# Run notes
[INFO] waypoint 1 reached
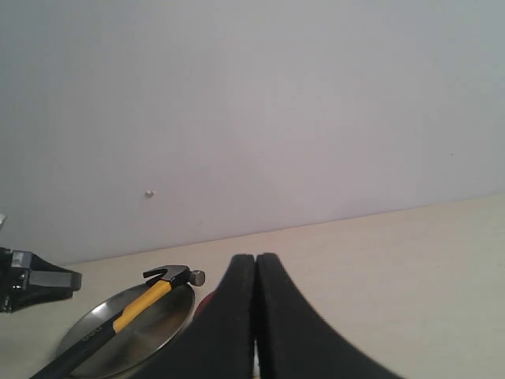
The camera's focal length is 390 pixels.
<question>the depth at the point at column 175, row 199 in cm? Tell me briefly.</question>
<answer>The depth of the point at column 175, row 199 is 76.6cm.</answer>
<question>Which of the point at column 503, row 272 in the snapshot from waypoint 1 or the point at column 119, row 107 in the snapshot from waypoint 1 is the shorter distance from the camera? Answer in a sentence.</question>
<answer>For the point at column 503, row 272 in the snapshot from waypoint 1 versus the point at column 119, row 107 in the snapshot from waypoint 1, closer to the camera is the point at column 503, row 272 in the snapshot from waypoint 1.</answer>
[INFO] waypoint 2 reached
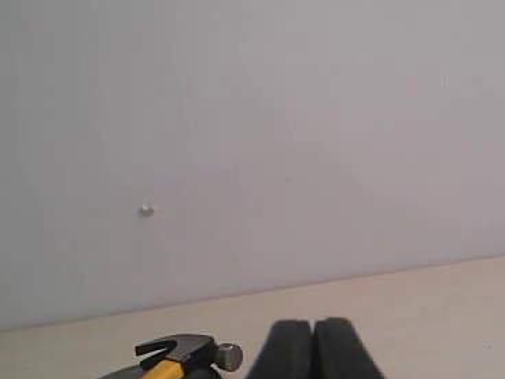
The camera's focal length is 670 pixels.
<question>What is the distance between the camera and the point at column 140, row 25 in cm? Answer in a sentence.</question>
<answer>From the lens, the point at column 140, row 25 is about 69.2cm away.</answer>
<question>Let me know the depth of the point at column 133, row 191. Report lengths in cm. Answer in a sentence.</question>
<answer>The camera depth at the point at column 133, row 191 is 78.3cm.</answer>
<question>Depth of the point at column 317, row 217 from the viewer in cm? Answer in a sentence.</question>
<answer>Along the camera's viewing axis, the point at column 317, row 217 is 72.9cm out.</answer>
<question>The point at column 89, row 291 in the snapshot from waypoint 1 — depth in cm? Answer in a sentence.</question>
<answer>Measured from the camera, the point at column 89, row 291 in the snapshot from waypoint 1 is 74.5cm away.</answer>
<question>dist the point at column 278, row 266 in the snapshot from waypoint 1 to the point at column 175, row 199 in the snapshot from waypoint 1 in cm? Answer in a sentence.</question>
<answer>The actual distance between the point at column 278, row 266 in the snapshot from waypoint 1 and the point at column 175, row 199 in the snapshot from waypoint 1 is close to 68.1cm.</answer>
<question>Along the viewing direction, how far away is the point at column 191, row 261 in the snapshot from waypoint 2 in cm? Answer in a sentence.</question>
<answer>In camera coordinates, the point at column 191, row 261 in the snapshot from waypoint 2 has a depth of 80.3cm.</answer>
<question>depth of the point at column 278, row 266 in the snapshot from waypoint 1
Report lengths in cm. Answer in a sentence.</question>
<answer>The depth of the point at column 278, row 266 in the snapshot from waypoint 1 is 10.4cm.</answer>
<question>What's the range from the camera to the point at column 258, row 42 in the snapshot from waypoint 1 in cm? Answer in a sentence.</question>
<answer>The point at column 258, row 42 in the snapshot from waypoint 1 is at a depth of 61.5cm.</answer>
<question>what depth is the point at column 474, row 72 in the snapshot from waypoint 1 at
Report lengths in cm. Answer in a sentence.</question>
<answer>The estimated depth of the point at column 474, row 72 in the snapshot from waypoint 1 from the camera is 57.7cm.</answer>
